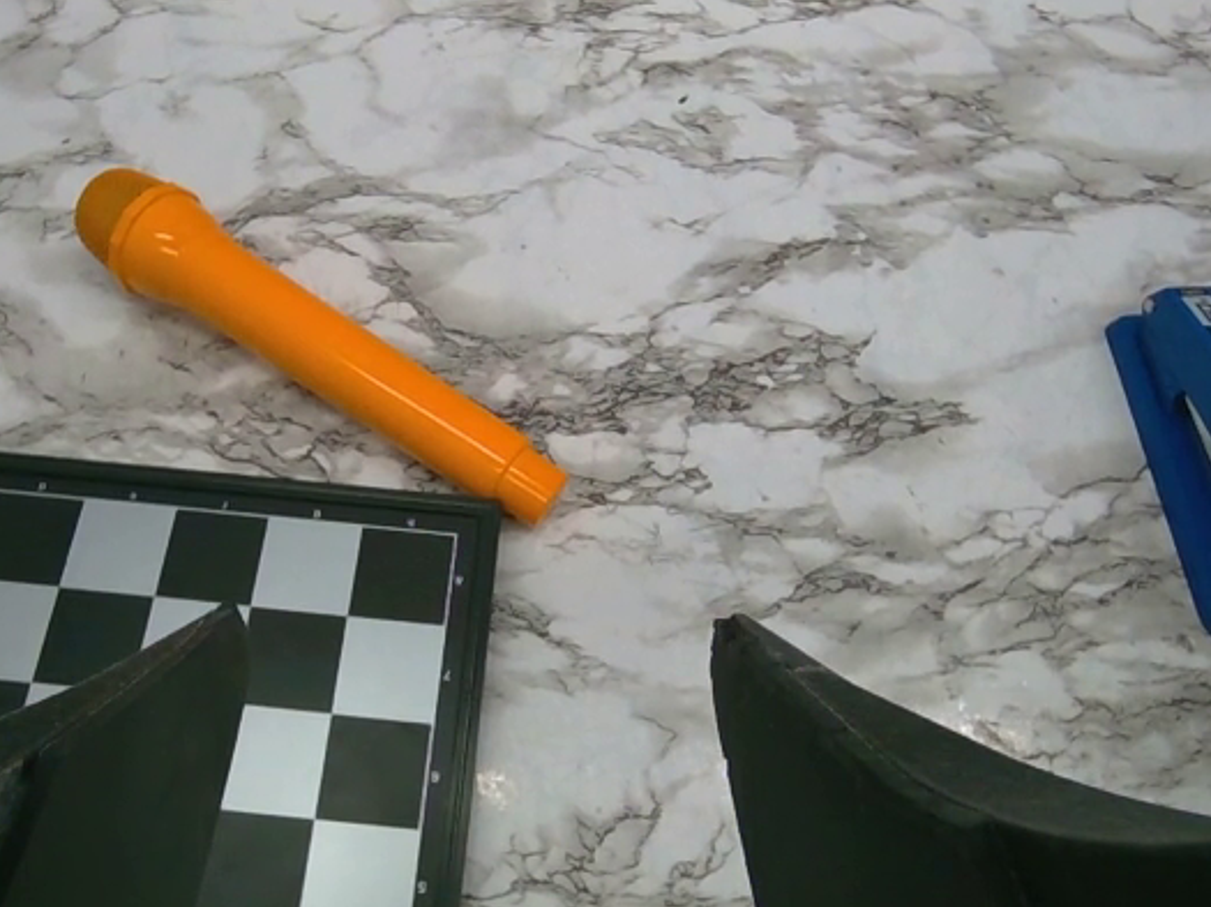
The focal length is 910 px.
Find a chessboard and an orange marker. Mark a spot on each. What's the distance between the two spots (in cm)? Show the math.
Chessboard: at (49, 580), depth ≈ 32.9 cm
Orange marker: at (314, 338), depth ≈ 35.7 cm
Offset across the image ≈ 13.1 cm
Depth offset = 35.7 - 32.9 = 2.8 cm
Straight-line distance = sqrt(offset across the image^2 + depth offset^2) = sqrt(13.1^2 + 2.8^2) = 13.4 cm
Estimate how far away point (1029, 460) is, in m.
0.380
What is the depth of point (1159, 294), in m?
0.379
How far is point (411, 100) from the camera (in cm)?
44.6
